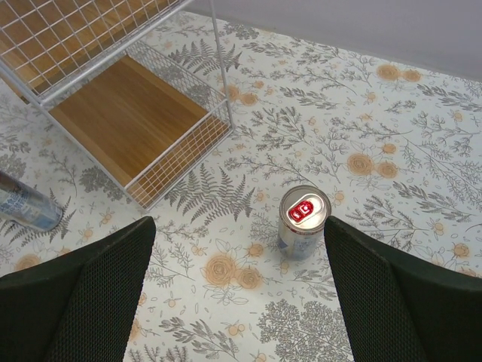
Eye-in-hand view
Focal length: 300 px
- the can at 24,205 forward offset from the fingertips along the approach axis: 15 centimeters
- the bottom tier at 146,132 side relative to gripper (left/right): left
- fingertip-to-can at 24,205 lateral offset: 29 centimeters to the left
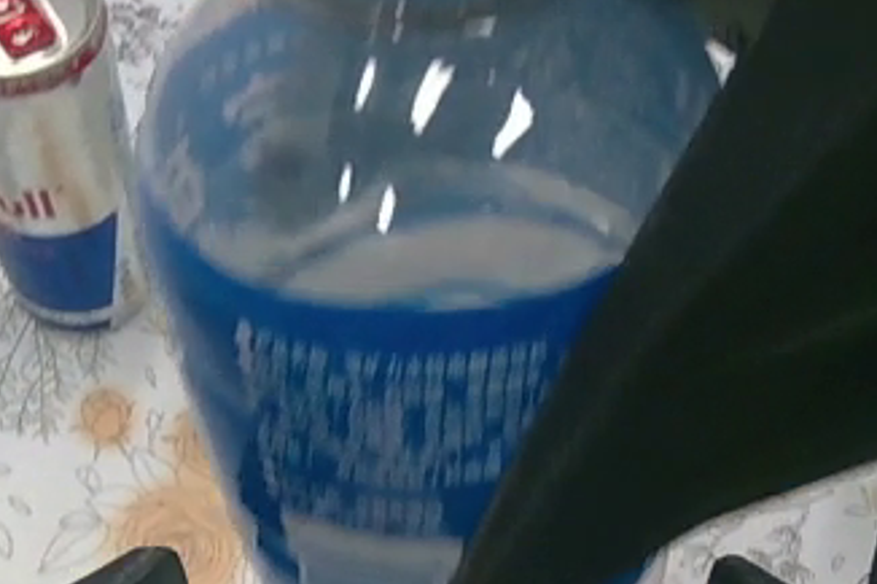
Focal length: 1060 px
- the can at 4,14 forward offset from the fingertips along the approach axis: 18 centimeters
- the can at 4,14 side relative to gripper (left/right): left
